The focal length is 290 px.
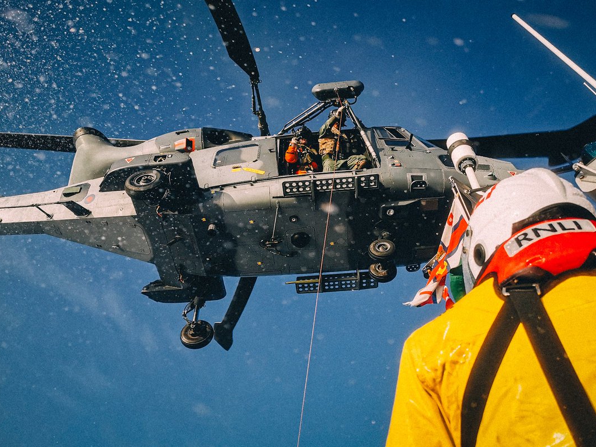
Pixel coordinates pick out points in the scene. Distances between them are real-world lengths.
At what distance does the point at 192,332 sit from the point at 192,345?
260mm

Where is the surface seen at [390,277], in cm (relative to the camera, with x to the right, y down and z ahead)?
(160, 93, 503)

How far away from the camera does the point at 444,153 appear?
598 centimetres

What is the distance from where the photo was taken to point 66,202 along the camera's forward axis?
598 centimetres

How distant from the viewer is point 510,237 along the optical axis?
1.45 meters

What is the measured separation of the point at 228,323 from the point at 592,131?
10116 mm

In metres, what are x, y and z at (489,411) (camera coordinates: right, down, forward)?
(0.75, 0.73, 1.12)

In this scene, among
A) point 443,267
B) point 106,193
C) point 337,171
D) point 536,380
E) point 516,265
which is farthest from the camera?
point 106,193

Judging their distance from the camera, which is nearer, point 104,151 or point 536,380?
point 536,380

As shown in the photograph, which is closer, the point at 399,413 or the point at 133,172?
the point at 399,413

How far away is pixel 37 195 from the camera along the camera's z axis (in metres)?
7.08

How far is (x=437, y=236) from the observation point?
5.62m

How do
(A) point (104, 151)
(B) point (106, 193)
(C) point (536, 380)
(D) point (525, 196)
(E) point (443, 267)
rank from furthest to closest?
1. (A) point (104, 151)
2. (B) point (106, 193)
3. (E) point (443, 267)
4. (D) point (525, 196)
5. (C) point (536, 380)

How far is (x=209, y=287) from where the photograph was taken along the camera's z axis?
677 centimetres

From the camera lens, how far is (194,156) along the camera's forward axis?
6.66 m

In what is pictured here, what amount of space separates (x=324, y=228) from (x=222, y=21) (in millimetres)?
5298

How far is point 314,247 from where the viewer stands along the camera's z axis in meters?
5.79

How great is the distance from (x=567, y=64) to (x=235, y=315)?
25.6ft

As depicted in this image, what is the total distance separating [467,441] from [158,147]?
7627 millimetres

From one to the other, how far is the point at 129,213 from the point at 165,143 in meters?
2.08

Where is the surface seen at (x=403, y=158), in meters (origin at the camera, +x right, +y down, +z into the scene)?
(2.01, -1.25, 5.54)

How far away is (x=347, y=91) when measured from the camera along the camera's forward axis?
694cm

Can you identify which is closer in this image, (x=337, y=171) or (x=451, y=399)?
(x=451, y=399)
